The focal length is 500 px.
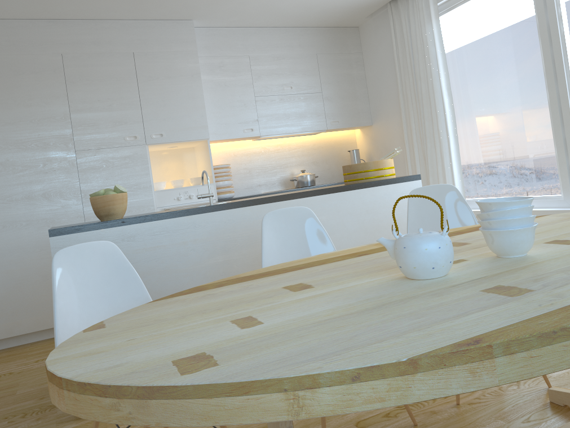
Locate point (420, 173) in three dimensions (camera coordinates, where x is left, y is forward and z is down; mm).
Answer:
(-1350, 4960, -406)

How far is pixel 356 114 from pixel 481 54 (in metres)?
1.67

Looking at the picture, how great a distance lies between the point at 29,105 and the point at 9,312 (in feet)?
5.61

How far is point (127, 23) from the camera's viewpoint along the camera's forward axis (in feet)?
14.6

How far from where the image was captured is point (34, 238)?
4.17m

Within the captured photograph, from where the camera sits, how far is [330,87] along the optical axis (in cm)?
551

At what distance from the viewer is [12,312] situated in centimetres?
411

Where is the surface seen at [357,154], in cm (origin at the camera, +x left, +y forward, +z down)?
(-84, 580, -70)

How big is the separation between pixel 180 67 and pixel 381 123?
2297 millimetres

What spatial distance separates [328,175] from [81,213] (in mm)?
2829

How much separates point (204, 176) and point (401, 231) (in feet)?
7.62

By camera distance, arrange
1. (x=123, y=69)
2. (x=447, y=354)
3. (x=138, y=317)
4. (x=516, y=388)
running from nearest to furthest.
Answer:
1. (x=447, y=354)
2. (x=138, y=317)
3. (x=516, y=388)
4. (x=123, y=69)

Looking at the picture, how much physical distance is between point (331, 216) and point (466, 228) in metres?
1.25

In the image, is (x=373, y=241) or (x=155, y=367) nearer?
(x=155, y=367)

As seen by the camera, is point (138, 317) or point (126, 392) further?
point (138, 317)

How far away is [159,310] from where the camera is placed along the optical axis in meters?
1.34

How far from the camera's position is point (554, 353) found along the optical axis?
31.4 inches

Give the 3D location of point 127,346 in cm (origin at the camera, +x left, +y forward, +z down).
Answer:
(32, 104, 27)

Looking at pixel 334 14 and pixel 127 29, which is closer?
pixel 127 29

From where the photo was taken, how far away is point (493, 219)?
1359 mm

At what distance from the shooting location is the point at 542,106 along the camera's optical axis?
3.80 metres

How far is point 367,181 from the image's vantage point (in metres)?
3.49

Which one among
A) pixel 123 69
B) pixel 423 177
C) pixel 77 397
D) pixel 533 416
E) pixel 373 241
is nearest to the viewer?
pixel 77 397
